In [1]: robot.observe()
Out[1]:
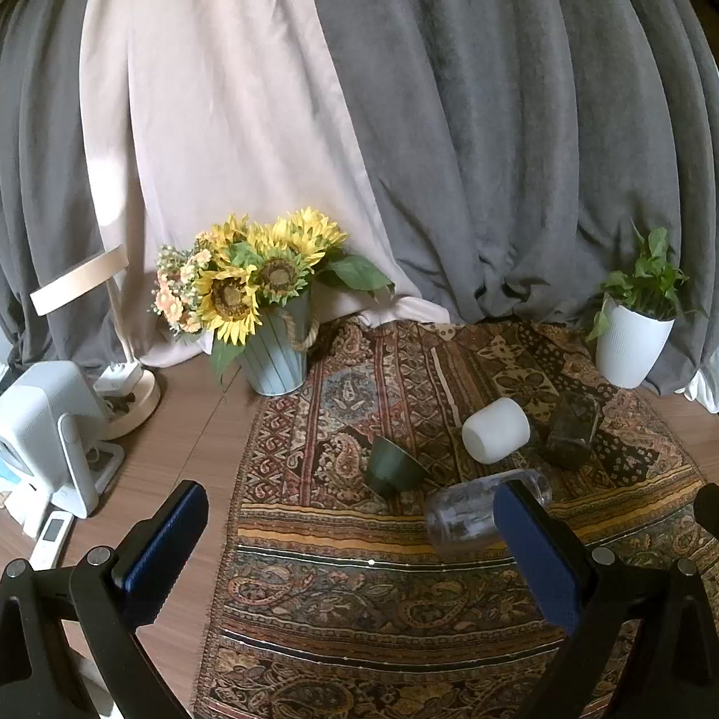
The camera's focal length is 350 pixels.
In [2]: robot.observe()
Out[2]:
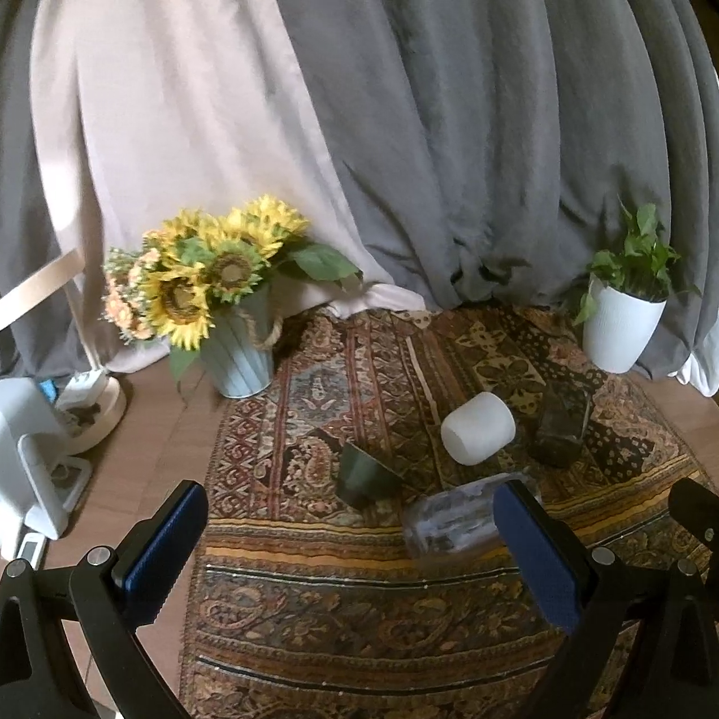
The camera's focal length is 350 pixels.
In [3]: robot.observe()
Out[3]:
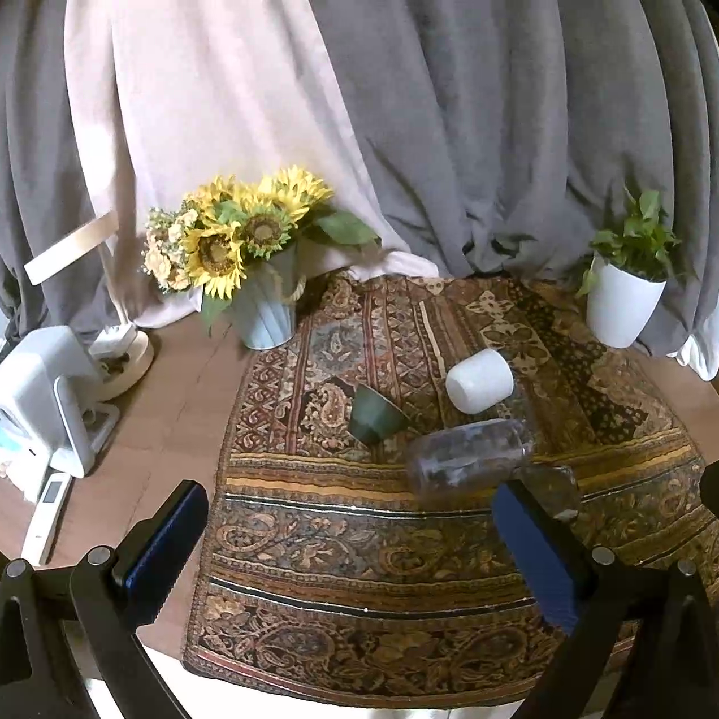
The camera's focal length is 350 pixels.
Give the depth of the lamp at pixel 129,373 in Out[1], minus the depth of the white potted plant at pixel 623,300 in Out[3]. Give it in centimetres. 13.9
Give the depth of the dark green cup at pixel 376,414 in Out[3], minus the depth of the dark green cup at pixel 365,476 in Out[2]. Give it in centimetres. 4.8
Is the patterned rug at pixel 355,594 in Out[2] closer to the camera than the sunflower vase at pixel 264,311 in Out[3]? yes
